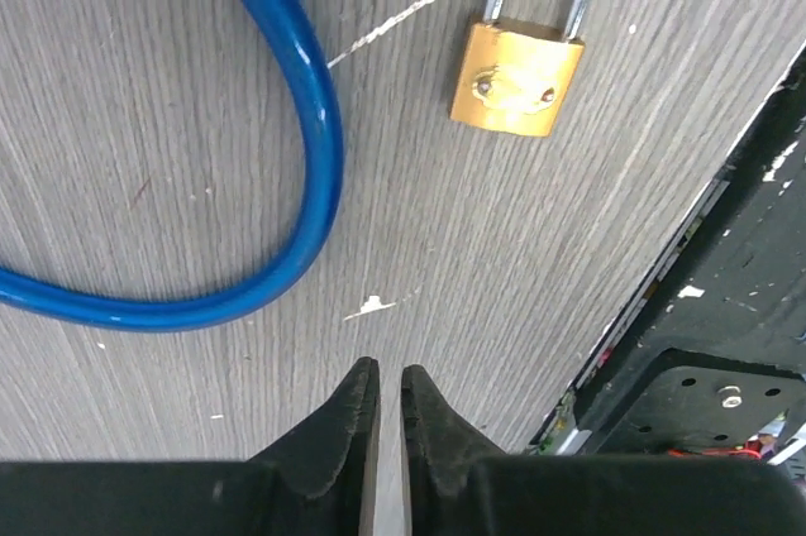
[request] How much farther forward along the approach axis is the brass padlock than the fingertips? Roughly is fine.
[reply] ~2 in
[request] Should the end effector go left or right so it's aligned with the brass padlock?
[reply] Right
